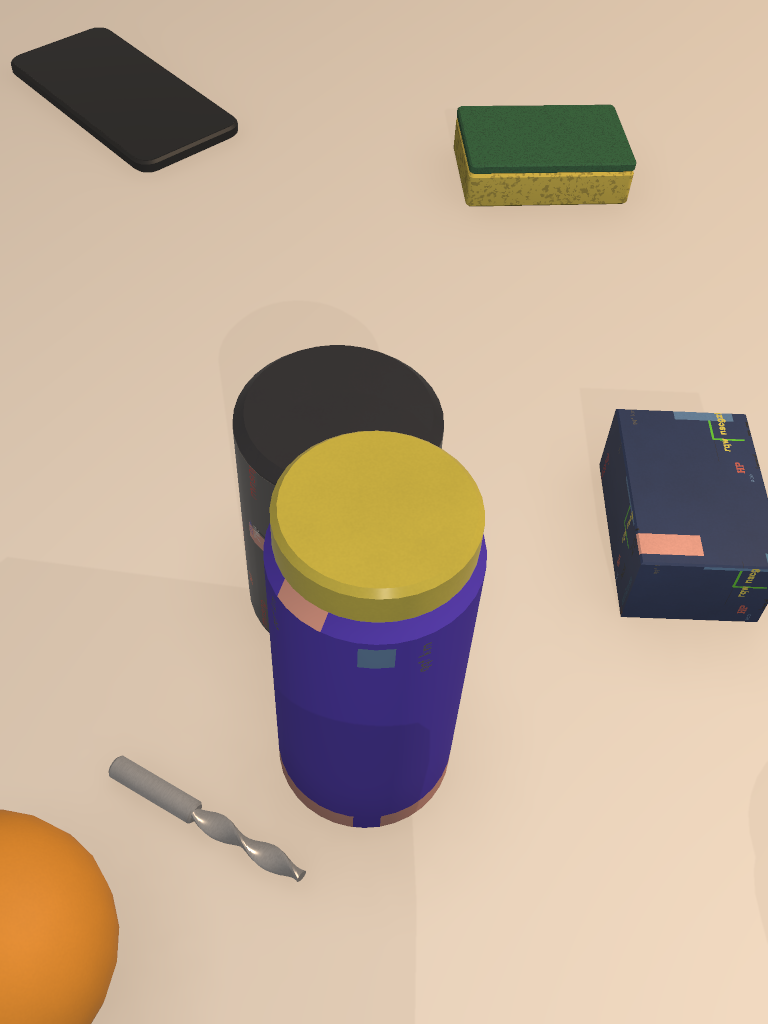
[request] Compare the depth of the sponge at (542, 155) and the jar at (371, 620). Which is farther?
[reply] The sponge.
[request] what is distance of the box at (686, 516) to the camera
[reply] Approx. 17.3 inches.
[request] Estimate the distance between the camera and the surface at (6, 31).
[reply] Approx. 29.0 inches.
